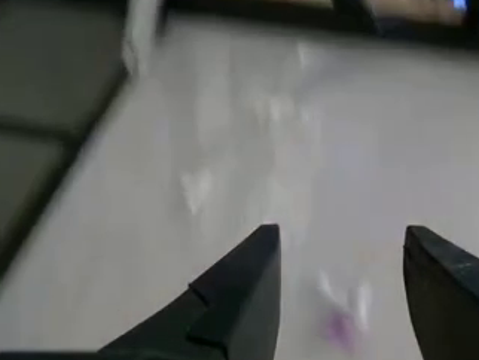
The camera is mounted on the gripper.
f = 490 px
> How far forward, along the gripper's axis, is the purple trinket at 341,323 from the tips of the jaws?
Approx. 14.4cm.
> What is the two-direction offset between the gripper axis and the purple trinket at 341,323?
Right by 0.9cm and down by 13.3cm.
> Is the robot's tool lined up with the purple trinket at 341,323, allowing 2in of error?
No.
